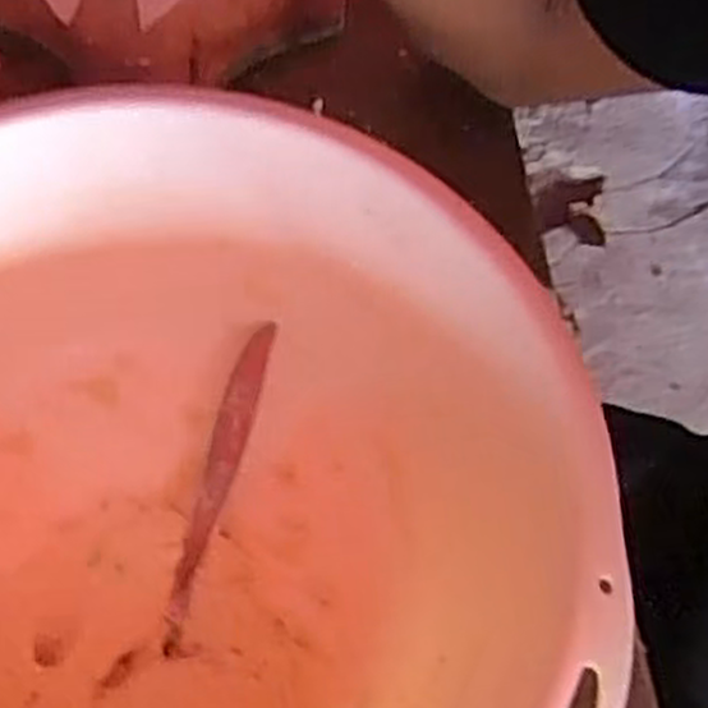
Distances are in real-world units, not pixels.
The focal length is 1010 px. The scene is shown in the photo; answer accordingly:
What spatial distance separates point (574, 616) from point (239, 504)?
0.138 metres

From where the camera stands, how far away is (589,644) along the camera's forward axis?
0.243 metres

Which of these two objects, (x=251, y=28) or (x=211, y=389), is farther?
(x=251, y=28)

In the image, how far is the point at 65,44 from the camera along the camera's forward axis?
423mm

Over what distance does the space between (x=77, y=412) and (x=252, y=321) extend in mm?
73

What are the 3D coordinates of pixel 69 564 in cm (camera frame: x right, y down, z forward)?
(-9.3, 6.9, 31.8)

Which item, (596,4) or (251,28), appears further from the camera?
(251,28)

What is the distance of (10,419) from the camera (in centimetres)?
35.3

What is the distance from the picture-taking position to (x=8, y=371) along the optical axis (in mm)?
351

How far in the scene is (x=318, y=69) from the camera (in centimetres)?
44.9

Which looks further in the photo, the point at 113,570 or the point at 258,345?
the point at 258,345

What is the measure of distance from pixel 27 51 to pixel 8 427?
0.558ft

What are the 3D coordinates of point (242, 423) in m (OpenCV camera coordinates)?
(-0.039, 0.024, 0.348)

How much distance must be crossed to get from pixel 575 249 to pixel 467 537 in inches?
43.05

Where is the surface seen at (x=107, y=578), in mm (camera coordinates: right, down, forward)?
(-80, 73, 317)

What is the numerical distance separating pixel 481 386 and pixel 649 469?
0.782 feet

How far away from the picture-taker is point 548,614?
0.829 feet

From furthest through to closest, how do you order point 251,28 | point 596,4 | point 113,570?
point 251,28 → point 596,4 → point 113,570

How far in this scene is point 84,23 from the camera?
431mm

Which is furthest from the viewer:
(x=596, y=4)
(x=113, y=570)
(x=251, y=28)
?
(x=251, y=28)

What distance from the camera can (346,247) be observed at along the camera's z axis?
0.325 m

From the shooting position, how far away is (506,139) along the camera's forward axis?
0.441 m

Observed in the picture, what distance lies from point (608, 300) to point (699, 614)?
0.883m
